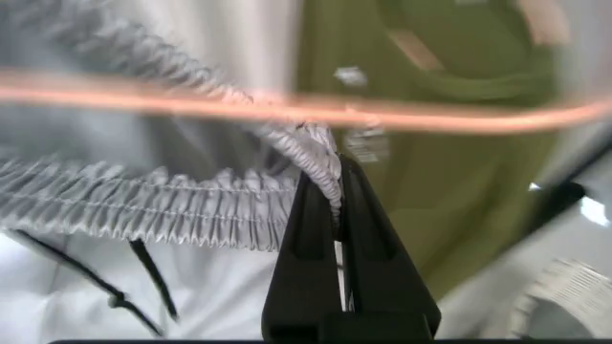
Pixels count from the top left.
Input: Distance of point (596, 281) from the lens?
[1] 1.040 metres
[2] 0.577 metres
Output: [2] 0.577 metres
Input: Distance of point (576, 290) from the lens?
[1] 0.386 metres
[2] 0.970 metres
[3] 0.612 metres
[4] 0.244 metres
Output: [3] 0.612 metres
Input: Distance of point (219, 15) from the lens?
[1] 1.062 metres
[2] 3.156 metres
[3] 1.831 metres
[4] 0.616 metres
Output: [1] 1.062 metres
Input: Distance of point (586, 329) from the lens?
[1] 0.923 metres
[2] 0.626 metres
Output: [2] 0.626 metres
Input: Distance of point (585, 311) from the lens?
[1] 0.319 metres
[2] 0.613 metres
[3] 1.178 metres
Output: [2] 0.613 metres
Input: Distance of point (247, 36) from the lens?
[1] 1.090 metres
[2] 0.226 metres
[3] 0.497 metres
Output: [1] 1.090 metres
